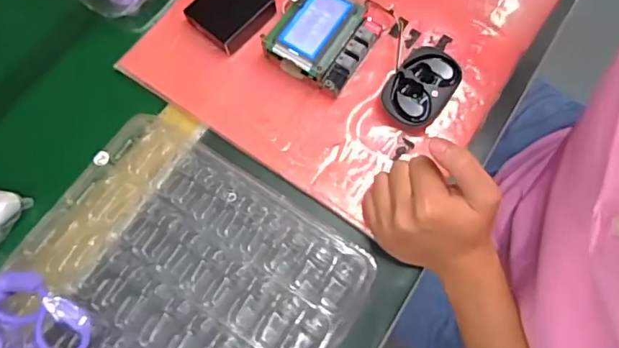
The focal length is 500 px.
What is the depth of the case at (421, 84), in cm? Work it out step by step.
Endpoints: (448, 54), (394, 120)
True size ≈ 8.6 cm
Size in the image = √((448 − 394)² + (120 − 54)²) = 85 px
Depth = focal length × true size / size in the image = 500 × 8.6 / 85 = 50.6 cm
